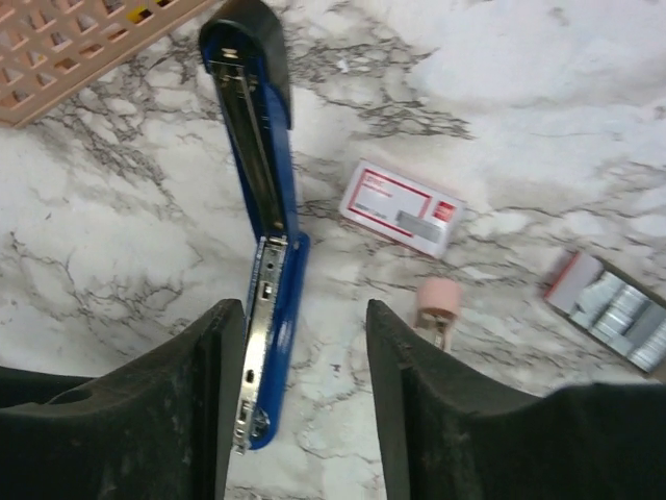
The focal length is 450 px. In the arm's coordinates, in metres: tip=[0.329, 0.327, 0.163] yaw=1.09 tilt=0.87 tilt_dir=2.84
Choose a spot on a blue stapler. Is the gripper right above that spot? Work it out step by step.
Blue stapler: pixel (241, 33)
Spot straight below the gripper: (359, 277)
Error right in the image ≈ -0.023 m
Error up in the image ≈ 0.095 m
Image right, in the arm's axes = (cos(yaw), sin(yaw)) = (cos(1.09), sin(1.09)) = (0.462, 0.887)
Image up, in the arm's axes = (-sin(yaw), cos(yaw)) = (-0.887, 0.462)
Move = error right * image right + error up * image up = -0.023 * (0.462, 0.887) + 0.095 * (-0.887, 0.462) = (-0.095, 0.023) m
Target = tip + move = (0.329, 0.327) + (-0.095, 0.023) = (0.234, 0.350) m
Distance to move = sqrt((-0.095)^2 + 0.023^2) = 0.098 m
Lined up (within 0.02 m)? 0.098 >= 0.02, so no
